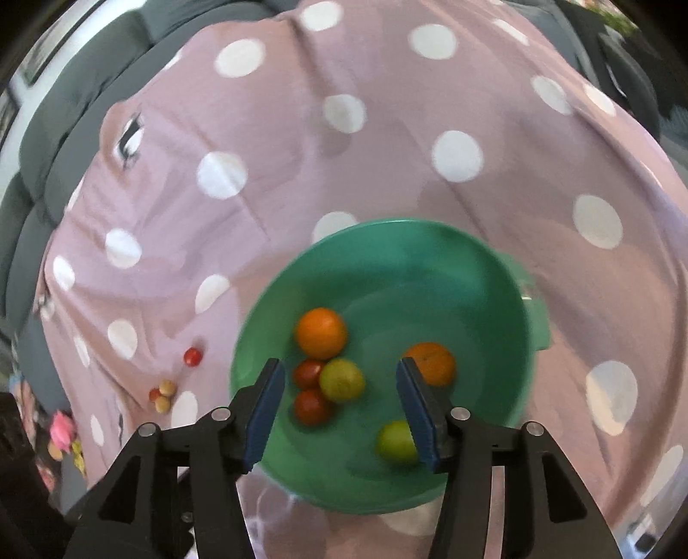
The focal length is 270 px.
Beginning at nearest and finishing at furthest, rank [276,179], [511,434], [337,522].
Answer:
[511,434] < [337,522] < [276,179]

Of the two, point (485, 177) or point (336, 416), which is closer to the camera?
point (336, 416)

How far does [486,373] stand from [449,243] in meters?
0.097

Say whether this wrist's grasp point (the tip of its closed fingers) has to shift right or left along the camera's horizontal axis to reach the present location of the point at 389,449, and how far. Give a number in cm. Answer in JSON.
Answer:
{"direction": "right", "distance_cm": 2.9}

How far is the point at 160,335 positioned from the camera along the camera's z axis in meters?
0.344

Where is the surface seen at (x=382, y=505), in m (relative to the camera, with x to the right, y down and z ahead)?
(0.019, 0.101, 0.096)

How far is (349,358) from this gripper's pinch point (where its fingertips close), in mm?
104

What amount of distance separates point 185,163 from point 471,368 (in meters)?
0.394

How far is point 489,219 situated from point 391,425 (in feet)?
0.805

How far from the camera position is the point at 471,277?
7.01 inches

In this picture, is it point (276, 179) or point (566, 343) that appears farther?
point (276, 179)

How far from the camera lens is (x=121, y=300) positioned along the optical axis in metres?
0.340

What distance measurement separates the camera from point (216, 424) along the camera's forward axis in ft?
0.222

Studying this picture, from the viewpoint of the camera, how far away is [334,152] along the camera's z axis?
0.341m

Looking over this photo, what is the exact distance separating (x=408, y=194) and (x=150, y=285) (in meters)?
0.413

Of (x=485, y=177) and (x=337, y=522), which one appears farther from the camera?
(x=485, y=177)

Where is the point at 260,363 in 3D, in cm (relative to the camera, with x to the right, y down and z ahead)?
(-6.8, 5.8, 20.8)

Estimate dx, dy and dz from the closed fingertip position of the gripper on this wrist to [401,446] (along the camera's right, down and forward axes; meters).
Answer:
(0.037, 0.061, 0.018)

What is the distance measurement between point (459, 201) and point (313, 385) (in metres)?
0.264

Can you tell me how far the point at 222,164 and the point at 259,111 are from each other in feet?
0.288

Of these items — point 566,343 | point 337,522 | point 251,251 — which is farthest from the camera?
point 251,251

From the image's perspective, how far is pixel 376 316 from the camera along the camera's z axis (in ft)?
0.788

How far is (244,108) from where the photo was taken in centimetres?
26.8

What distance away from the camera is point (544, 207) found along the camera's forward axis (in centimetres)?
22.3

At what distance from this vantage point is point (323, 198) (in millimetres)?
359

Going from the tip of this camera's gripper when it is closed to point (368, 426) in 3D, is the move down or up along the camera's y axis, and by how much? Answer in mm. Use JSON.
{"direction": "down", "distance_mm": 69}

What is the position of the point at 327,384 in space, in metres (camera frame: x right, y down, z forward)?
(-0.011, 0.070, 0.197)
